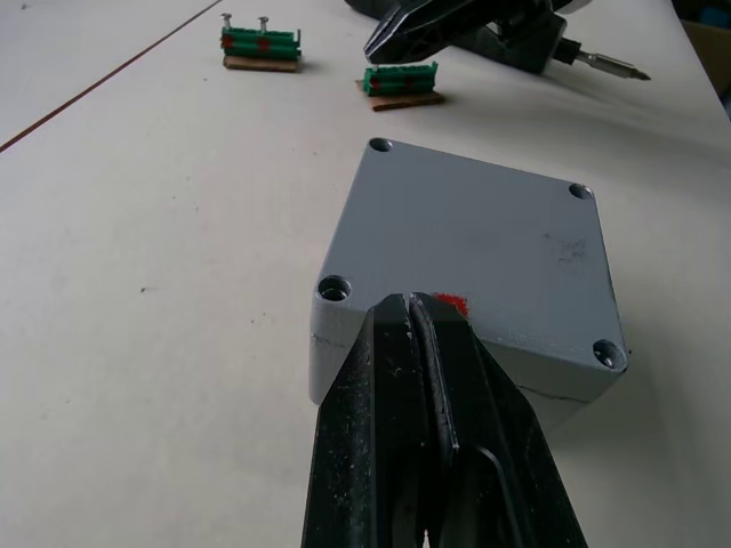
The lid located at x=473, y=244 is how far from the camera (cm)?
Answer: Around 12.0cm.
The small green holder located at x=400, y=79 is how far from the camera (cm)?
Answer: Around 26.4cm.
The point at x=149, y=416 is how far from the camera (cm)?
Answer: Around 13.6cm.
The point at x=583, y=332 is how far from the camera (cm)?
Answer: Around 10.5cm.
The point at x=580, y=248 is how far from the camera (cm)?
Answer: Around 12.5cm.
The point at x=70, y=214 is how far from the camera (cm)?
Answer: Around 18.3cm.
